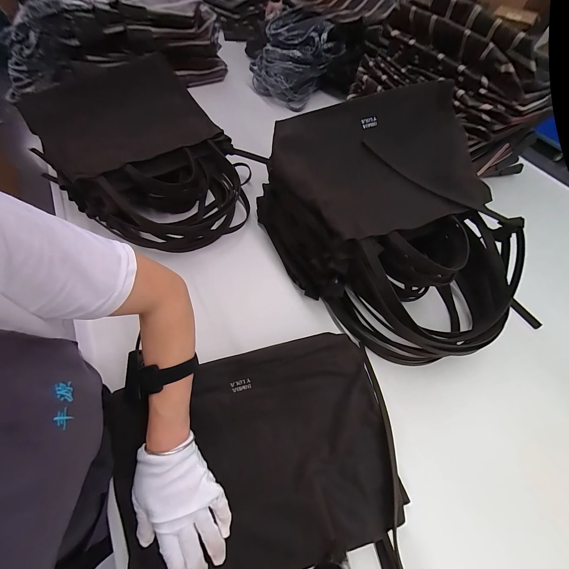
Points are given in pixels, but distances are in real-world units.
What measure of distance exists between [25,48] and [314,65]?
935 millimetres

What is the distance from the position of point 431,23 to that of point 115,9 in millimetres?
873

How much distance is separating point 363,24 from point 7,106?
93.85 inches

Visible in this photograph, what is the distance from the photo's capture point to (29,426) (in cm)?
18.2

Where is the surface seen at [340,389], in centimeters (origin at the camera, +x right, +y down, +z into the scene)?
(9.2, 17.5, 41.7)

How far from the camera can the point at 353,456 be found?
1.268ft

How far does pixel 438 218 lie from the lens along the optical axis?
1.582 feet

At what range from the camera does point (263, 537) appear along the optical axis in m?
0.335

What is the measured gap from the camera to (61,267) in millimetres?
199

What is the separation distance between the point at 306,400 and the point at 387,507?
0.178 m

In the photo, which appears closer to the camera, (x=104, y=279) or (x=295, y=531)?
(x=104, y=279)

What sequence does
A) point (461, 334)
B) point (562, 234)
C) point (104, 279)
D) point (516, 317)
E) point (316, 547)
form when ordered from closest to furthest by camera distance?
point (104, 279)
point (316, 547)
point (461, 334)
point (516, 317)
point (562, 234)

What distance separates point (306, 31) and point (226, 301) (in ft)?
3.820

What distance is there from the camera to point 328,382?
0.419 m

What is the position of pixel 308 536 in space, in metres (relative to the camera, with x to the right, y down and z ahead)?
(0.031, 0.336, 0.334)

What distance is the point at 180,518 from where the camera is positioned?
31.6 cm

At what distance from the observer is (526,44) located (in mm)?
592

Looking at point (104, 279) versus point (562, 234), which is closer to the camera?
point (104, 279)

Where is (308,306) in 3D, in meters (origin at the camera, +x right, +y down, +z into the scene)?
(0.053, 0.050, 0.556)

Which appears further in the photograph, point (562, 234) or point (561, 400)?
point (562, 234)

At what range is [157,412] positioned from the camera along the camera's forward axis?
321 mm

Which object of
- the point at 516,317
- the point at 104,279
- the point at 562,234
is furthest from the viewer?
the point at 562,234

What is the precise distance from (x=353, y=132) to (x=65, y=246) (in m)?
0.542
